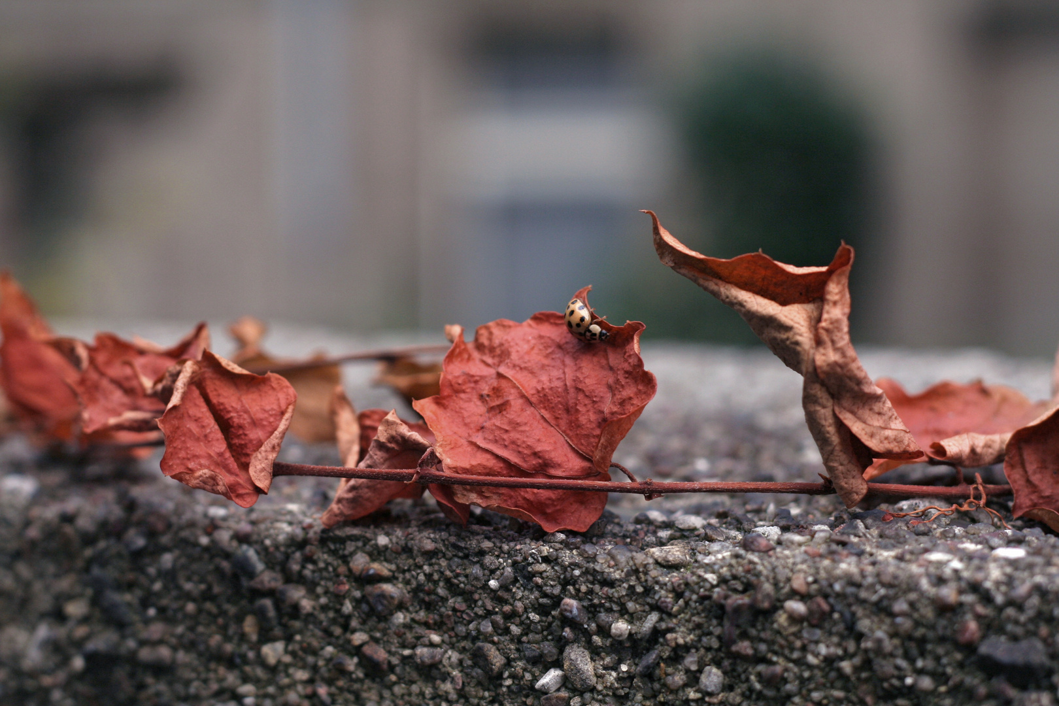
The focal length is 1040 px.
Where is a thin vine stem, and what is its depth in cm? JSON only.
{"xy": [621, 488], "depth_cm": 11.9}
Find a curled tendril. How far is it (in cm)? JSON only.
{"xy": [954, 508], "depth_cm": 12.7}
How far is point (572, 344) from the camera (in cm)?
13.0
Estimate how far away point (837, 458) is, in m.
0.119
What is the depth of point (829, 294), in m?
0.114
